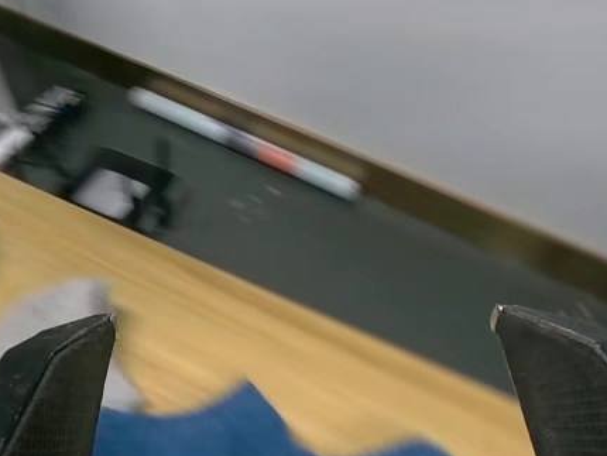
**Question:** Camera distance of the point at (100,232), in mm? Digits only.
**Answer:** 357

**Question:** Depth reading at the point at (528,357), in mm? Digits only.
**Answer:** 96

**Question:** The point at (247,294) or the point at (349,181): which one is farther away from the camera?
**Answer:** point at (349,181)

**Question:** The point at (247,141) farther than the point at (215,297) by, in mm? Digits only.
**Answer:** 937

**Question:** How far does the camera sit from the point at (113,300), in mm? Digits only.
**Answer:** 321

